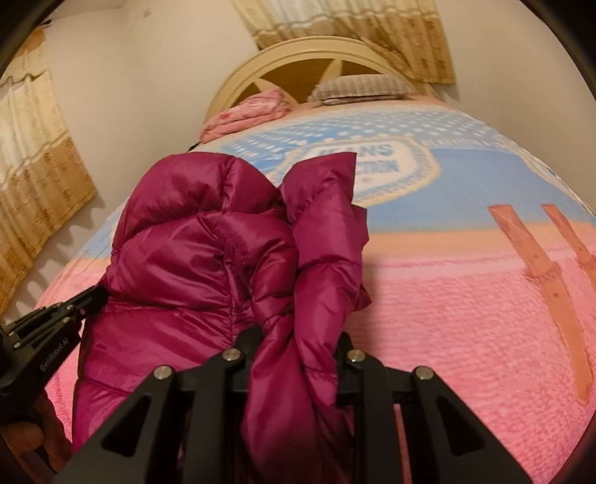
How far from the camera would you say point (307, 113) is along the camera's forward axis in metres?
1.060

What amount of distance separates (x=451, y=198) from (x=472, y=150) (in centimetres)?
24.4

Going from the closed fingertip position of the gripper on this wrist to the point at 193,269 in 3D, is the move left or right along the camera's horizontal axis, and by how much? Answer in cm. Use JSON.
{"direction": "left", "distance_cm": 5.8}

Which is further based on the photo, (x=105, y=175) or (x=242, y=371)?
(x=105, y=175)

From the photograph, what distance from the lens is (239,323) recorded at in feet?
0.388

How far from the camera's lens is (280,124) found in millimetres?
938

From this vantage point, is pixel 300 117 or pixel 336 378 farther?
pixel 300 117

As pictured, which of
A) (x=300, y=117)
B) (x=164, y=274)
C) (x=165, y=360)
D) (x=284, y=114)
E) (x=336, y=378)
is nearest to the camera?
(x=336, y=378)

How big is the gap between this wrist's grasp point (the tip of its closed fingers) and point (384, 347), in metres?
0.076

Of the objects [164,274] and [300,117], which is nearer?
[164,274]

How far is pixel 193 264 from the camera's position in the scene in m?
0.124

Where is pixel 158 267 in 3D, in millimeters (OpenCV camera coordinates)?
(-85, 9, 129)

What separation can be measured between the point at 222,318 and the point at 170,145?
7.895 feet

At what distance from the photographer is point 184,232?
12.9 cm

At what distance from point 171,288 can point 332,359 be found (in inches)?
4.03

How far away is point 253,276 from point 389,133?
0.584 meters

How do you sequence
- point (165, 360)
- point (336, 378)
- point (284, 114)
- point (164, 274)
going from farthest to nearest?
point (284, 114) > point (164, 274) > point (165, 360) > point (336, 378)

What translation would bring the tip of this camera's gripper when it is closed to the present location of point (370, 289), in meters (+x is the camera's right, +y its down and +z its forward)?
(0.068, -0.006, 0.061)

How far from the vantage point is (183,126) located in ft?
5.630

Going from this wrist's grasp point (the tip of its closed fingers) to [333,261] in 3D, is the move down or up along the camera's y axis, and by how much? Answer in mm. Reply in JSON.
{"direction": "up", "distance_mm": 33}

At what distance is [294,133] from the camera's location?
0.709 m

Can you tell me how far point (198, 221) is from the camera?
0.426ft

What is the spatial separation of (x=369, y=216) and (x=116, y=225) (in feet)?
2.483

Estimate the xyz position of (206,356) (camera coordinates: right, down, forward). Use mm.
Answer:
(-45, 54, 106)

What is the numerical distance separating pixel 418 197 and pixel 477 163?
0.206 metres

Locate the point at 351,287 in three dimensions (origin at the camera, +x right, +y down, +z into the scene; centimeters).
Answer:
(2.6, 1.4, 9.3)

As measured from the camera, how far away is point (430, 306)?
15.8 centimetres
